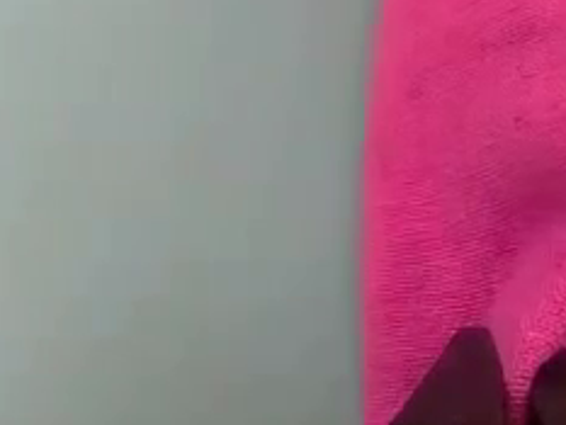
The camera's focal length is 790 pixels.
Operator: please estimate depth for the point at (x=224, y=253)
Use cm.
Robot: 17.3 cm
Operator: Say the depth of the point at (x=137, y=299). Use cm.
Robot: 17.2 cm
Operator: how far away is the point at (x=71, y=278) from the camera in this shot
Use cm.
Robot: 17.6 cm
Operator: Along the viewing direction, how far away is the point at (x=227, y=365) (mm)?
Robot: 164 mm
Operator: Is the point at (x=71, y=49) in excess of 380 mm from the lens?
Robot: no
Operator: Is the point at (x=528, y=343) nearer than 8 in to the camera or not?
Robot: yes
